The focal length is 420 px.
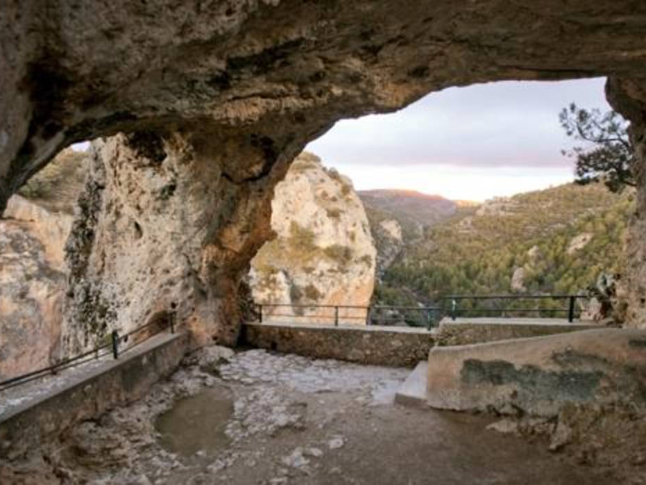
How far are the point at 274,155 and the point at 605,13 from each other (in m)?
5.69

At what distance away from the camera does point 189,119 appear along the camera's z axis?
612 cm

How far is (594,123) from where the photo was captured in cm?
1062

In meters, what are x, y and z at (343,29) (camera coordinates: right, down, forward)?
(0.21, -2.20, 4.32)

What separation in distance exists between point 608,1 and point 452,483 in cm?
501

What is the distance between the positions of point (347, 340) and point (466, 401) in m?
3.32

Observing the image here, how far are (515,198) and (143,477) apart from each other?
5914cm

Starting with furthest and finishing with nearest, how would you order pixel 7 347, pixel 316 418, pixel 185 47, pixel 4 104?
pixel 7 347 > pixel 316 418 > pixel 185 47 > pixel 4 104

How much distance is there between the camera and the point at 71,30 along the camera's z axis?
2581mm

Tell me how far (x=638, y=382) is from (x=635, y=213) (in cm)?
407

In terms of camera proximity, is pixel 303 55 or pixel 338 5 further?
pixel 303 55

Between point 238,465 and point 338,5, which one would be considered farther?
point 238,465

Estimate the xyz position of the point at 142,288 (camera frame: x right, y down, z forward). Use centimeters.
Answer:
(-383, 97, 887)

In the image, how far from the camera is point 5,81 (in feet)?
7.71

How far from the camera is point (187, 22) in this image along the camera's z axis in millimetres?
3247

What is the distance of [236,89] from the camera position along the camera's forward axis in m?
5.21

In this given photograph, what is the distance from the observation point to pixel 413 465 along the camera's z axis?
4912mm

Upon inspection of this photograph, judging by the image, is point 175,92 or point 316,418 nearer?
point 175,92

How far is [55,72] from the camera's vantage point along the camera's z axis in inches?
109

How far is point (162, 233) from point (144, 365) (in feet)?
9.67

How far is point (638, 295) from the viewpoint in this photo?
23.5 feet

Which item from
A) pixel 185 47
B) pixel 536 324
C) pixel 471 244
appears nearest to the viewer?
pixel 185 47

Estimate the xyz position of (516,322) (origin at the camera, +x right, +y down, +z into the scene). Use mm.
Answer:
(3656, 1516, 7850)
